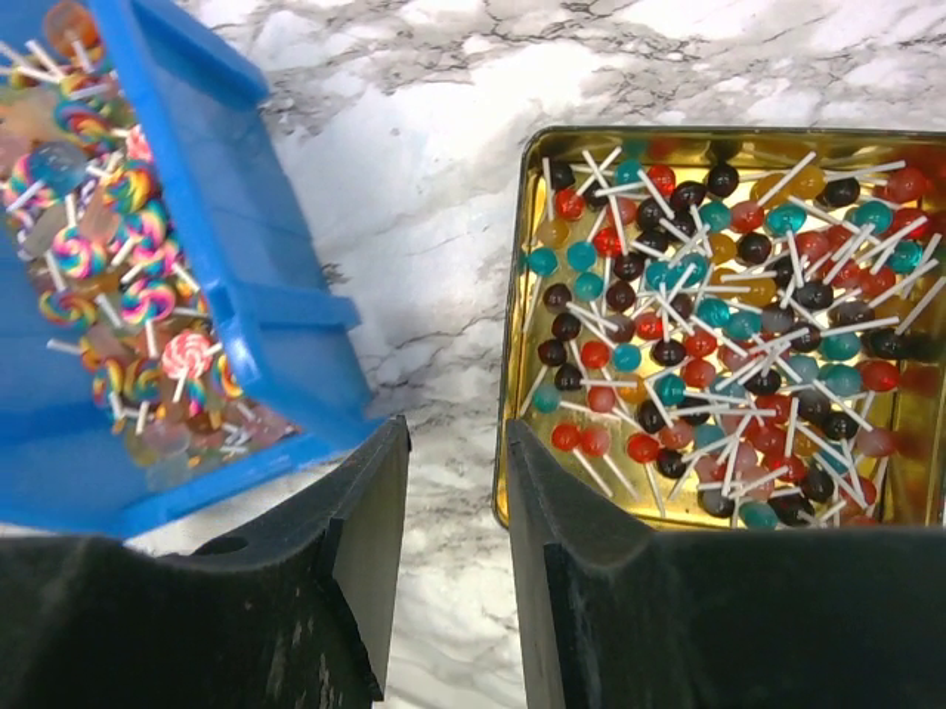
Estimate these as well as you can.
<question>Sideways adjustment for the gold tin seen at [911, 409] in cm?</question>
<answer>right by 18.8</answer>
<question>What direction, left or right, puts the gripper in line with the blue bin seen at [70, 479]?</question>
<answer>left</answer>
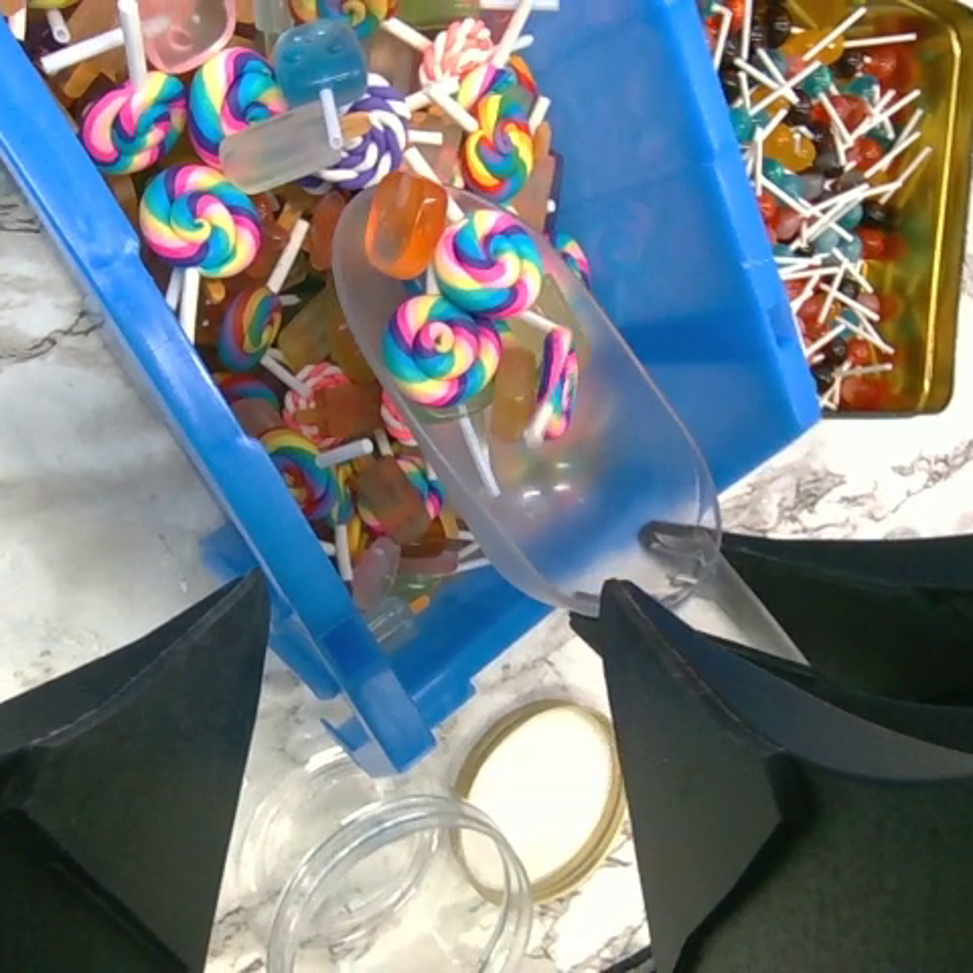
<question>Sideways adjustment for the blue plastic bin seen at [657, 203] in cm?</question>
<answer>right by 5.7</answer>
